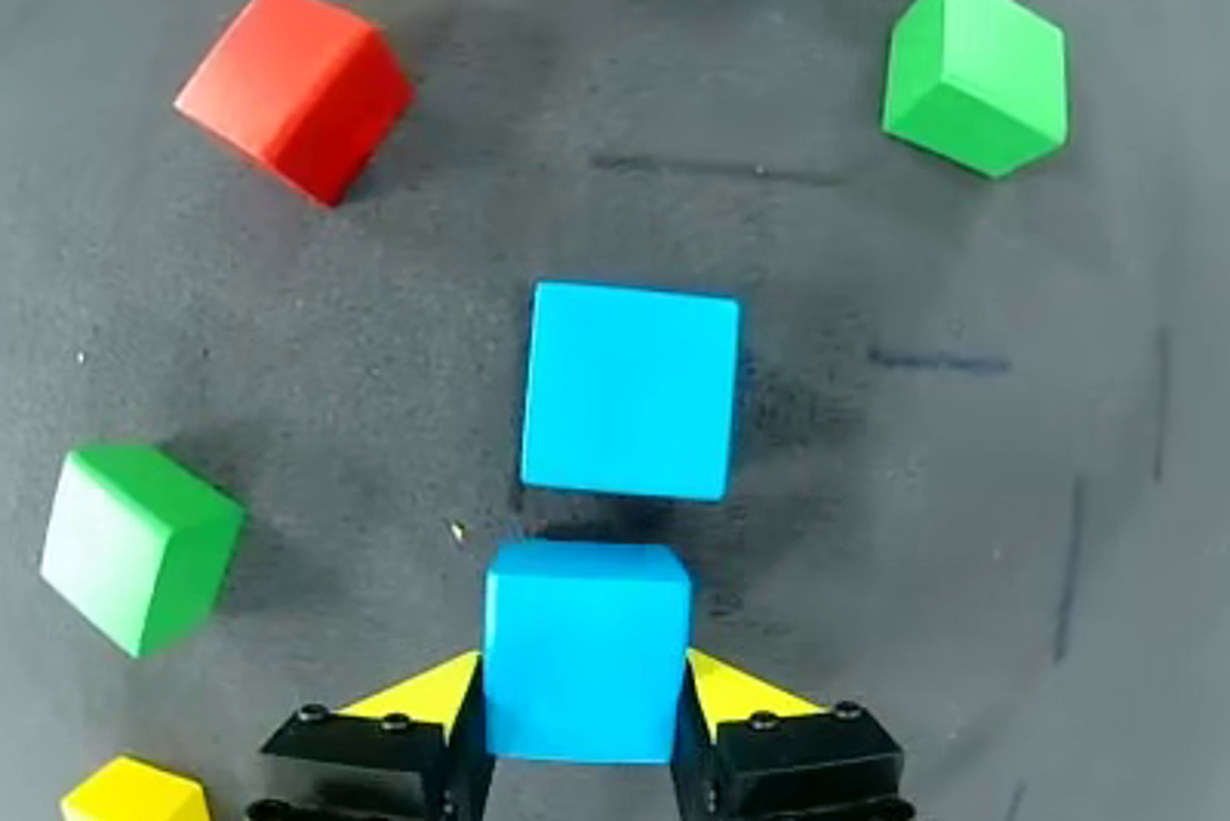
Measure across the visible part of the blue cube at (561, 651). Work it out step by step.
True size: about 2.9 cm
Endpoints: (484, 651), (687, 651)
Apparent size = 687 - 484 = 203 px
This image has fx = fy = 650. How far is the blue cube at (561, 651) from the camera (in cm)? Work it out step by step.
Distance = focal length * true size / apparent size = 650 * 2.9 / 203 = 9.3 cm
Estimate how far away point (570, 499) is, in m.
0.123
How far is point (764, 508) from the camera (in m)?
0.123
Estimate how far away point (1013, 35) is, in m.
0.091
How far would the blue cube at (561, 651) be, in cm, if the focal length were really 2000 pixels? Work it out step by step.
Distance = focal length * true size / apparent size = 2000 * 2.9 / 203 = 28.6 cm
